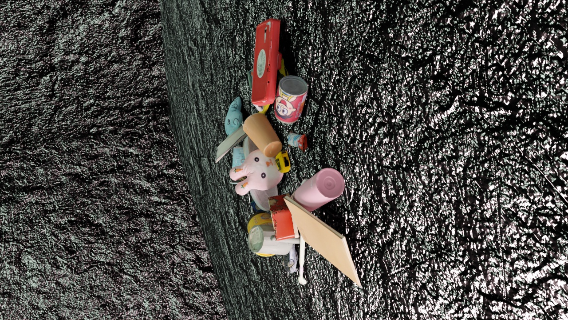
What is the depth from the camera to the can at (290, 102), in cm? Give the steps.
Opposite edges: (295, 75), (285, 123)
True span parallel to the image plane ≈ 11.1 cm
Span in pixels = √((295 − 285)² + (123 − 75)²) = 49 px
Focal length ≈ 410 px
Distance = focal length × true span ÷ span in pixels = 410 × 11.1 ÷ 49 = 92.9 cm
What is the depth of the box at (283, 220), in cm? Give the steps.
Opposite edges: (278, 195), (287, 239)
True span parallel to the image plane ≈ 12.0 cm
Span in pixels = √((287 − 278)² + (239 − 195)²) = 45 px
Distance = focal length × true span ÷ span in pixels = 410 × 12.0 ÷ 45 = 109.3 cm
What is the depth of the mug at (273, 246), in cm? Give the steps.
Opposite edges: (247, 237), (299, 242)
True span parallel to the image plane ≈ 14.7 cm
Span in pixels = √((299 − 247)² + (242 − 237)²) = 52 px
Distance = focal length × true span ÷ span in pixels = 410 × 14.7 ÷ 52 = 115.9 cm
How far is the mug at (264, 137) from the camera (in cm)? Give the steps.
Opposite edges: (248, 116), (278, 153)
True span parallel to the image plane ≈ 13.5 cm
Span in pixels = √((278 − 248)² + (153 − 116)²) = 48 px
Distance = focal length × true span ÷ span in pixels = 410 × 13.5 ÷ 48 = 115.3 cm
